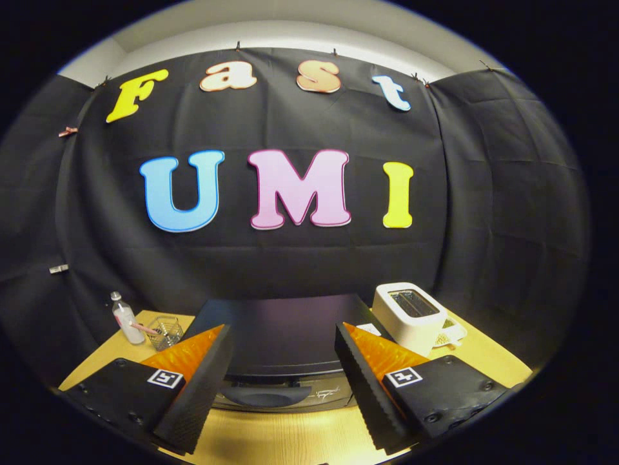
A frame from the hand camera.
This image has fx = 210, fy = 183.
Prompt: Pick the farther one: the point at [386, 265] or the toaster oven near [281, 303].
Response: the point at [386, 265]

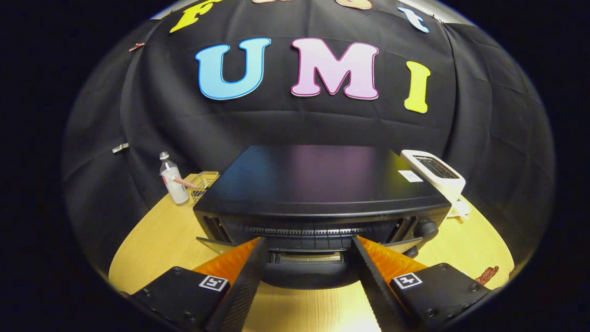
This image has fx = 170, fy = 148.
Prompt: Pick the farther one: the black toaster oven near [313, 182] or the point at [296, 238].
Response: the point at [296, 238]

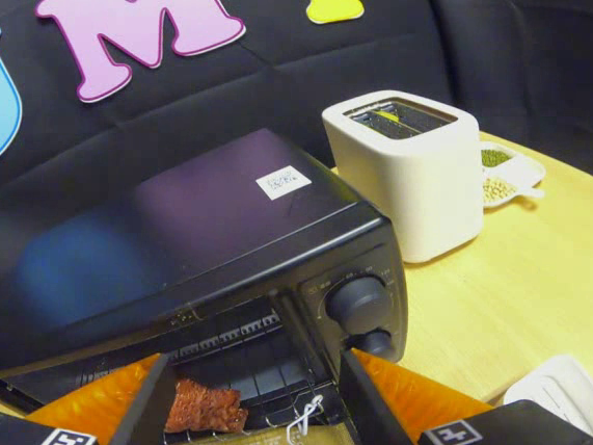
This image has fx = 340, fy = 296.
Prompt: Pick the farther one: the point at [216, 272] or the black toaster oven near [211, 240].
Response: the black toaster oven near [211, 240]

